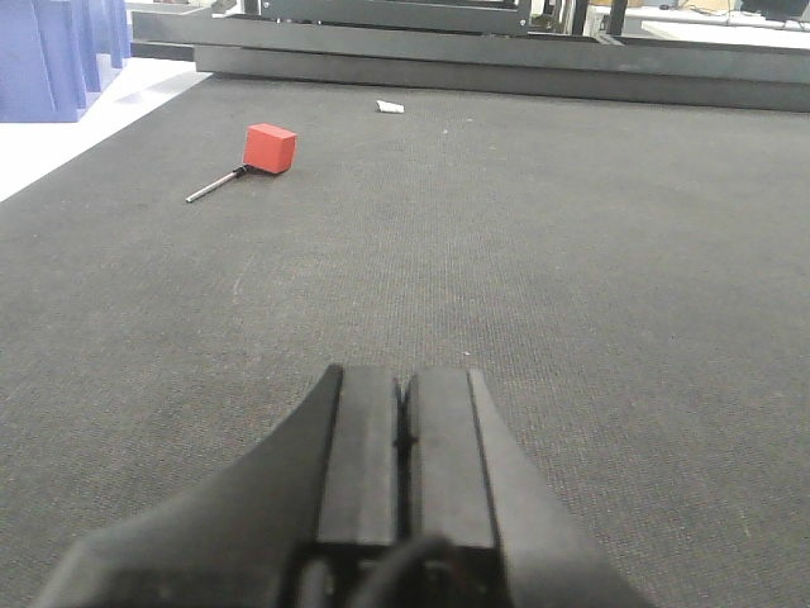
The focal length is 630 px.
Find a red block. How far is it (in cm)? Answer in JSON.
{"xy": [271, 145], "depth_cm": 57.6}
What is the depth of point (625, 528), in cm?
25.1
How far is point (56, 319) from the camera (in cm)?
35.9
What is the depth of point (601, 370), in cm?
34.4
